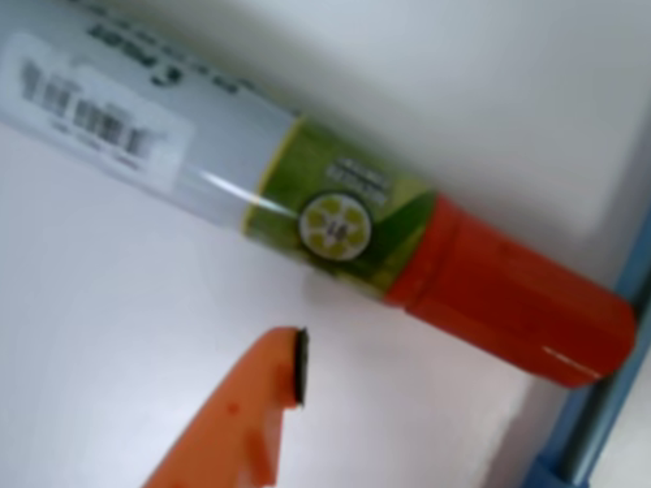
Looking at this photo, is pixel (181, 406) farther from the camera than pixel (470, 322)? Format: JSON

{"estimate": true}

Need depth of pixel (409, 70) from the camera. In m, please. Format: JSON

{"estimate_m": 0.071}

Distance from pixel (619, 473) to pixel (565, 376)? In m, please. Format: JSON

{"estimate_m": 0.037}

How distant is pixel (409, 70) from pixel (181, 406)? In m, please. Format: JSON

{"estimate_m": 0.071}

